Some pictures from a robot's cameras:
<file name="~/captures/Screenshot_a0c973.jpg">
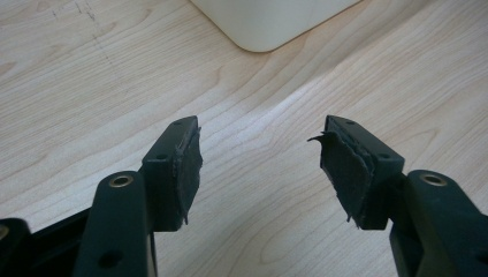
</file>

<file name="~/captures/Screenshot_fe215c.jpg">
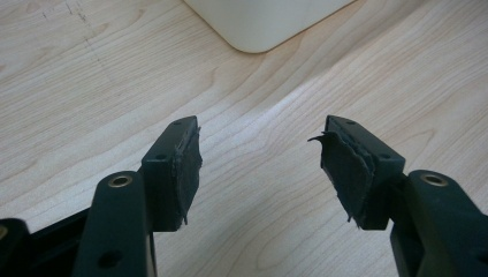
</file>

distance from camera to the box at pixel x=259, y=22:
17.4 cm
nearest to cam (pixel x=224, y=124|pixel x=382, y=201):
pixel x=382, y=201
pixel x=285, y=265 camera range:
13.4 cm
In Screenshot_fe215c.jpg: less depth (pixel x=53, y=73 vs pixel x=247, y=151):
pixel x=247, y=151
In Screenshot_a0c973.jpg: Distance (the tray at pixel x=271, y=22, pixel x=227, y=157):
10.1 cm
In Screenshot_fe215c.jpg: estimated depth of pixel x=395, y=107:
18.3 cm
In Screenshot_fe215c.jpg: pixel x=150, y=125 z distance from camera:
17.2 cm
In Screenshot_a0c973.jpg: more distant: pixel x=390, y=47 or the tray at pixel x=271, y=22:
pixel x=390, y=47
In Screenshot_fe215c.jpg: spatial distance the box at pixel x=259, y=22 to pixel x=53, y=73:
16.2 cm
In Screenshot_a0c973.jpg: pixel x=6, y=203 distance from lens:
14.8 cm
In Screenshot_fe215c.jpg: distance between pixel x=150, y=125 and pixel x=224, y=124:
5.1 cm
